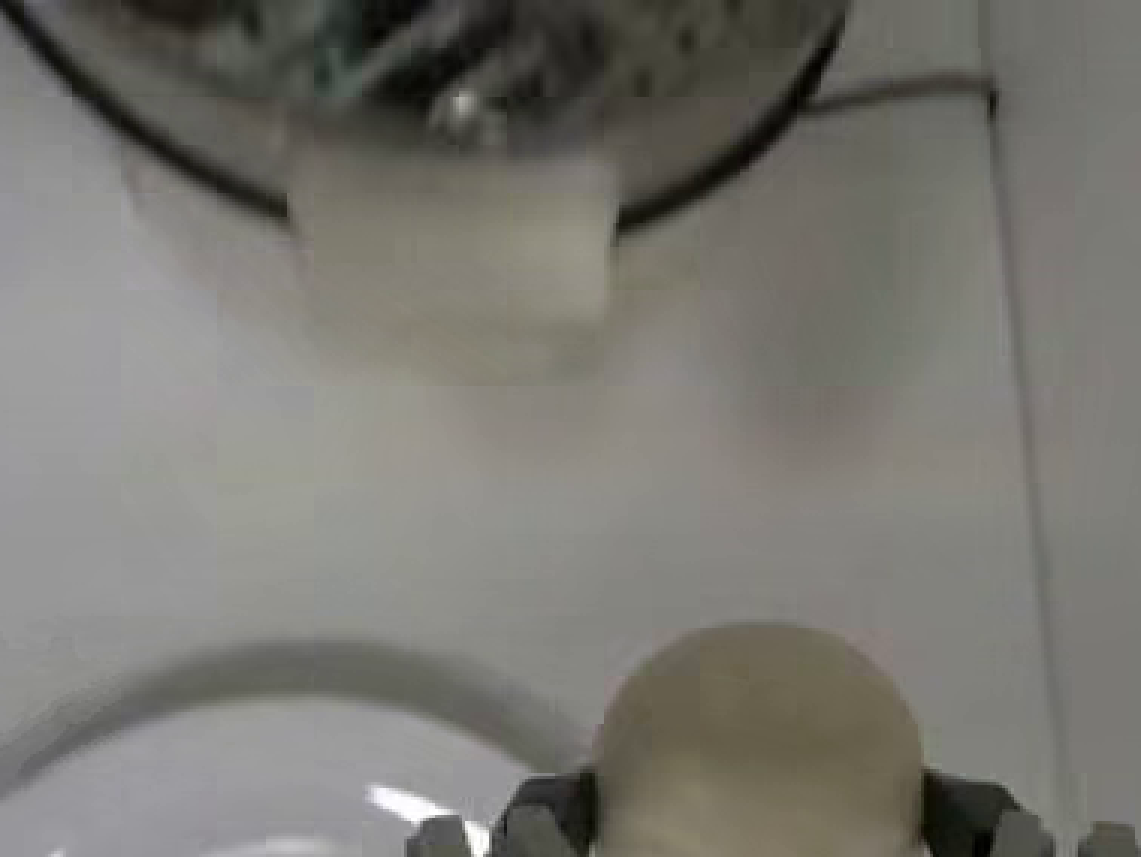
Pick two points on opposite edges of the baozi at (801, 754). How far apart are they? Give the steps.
Actual size ~ 7.5 cm
Opposite edges: (593, 754), (922, 754)
Size in pixels = 922 - 593 = 329 px
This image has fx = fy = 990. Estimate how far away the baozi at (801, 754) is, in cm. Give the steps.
Distance = focal length * actual size / size in pixels = 990 * 7.5 / 329 = 22.6 cm
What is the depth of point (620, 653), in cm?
44.9
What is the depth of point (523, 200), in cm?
25.5
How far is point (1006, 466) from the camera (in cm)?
50.6
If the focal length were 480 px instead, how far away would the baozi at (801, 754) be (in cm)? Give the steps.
Distance = focal length * actual size / size in pixels = 480 * 7.5 / 329 = 10.9 cm
